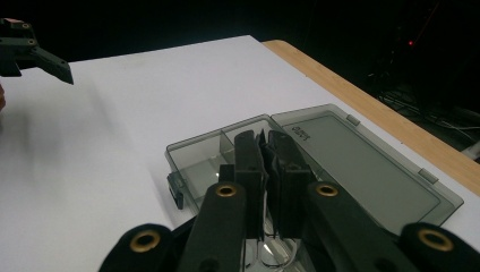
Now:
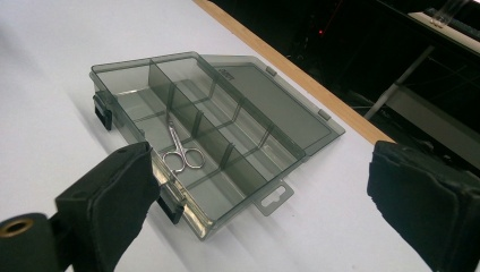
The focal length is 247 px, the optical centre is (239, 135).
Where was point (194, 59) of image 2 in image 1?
[265, 121]
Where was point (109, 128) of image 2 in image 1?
[180, 208]
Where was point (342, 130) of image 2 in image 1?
[459, 200]
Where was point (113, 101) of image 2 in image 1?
[183, 184]
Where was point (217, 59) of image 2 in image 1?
[290, 115]
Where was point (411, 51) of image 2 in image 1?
out of view
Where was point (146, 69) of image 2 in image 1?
[217, 139]
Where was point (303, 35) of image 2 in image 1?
[389, 50]
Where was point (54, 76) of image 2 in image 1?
[139, 149]
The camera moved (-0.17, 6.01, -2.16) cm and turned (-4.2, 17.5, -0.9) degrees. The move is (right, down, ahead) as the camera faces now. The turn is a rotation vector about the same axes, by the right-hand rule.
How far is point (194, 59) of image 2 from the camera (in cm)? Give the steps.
Same point in image 1: (265, 121)
Lens distortion: small
Without the rotation = (265, 121) rotated by (4.2, -17.5, 0.9) degrees = (189, 102)
Shift in y = 102 - 59 = 43 px
Pixels from centre = 102 - 135 = -33 px
Depth = (focal length * move down - pixels from centre * move ahead) / shift = (247 * 6.01 - (-33) * (-2.16)) / 43 = (1484.47 - 71.28) / 43 = 1413.19 / 43 = 32.9 cm
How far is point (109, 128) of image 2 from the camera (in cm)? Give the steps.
Same point in image 1: (180, 208)
Lens distortion: small
Without the rotation = (180, 208) rotated by (4.2, -17.5, 0.9) degrees = (92, 195)
Shift in y = 195 - 128 = 67 px
Pixels from centre = 195 - 135 = 60 px
Depth = (focal length * move down - pixels from centre * move ahead) / shift = (247 * 6.01 - 60 * (-2.16)) / 67 = (1484.47 - (-129.6)) / 67 = 1614.07 / 67 = 24.1 cm
